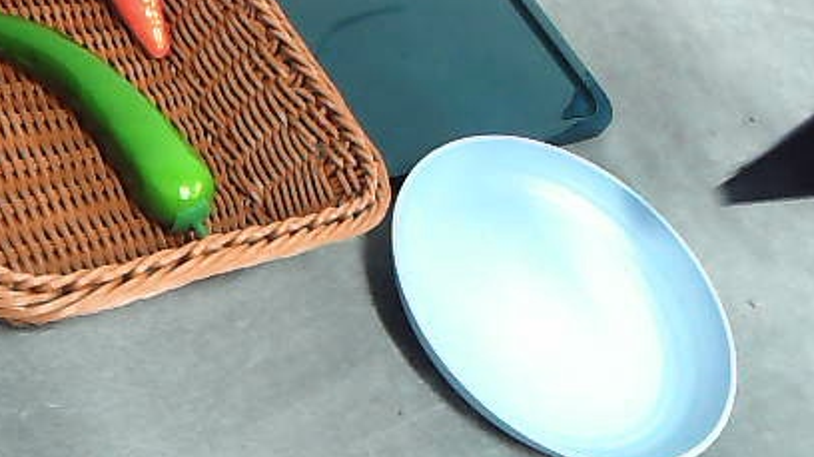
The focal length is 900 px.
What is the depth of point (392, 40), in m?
0.54
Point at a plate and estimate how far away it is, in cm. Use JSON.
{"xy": [563, 306], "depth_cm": 47.8}
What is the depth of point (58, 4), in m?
0.44
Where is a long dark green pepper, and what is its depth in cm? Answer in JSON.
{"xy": [84, 96], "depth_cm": 38.9}
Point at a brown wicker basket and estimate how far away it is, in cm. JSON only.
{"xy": [16, 284], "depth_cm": 30.1}
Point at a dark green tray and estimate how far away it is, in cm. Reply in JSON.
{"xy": [433, 46], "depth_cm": 55.0}
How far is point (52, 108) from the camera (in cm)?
40.9
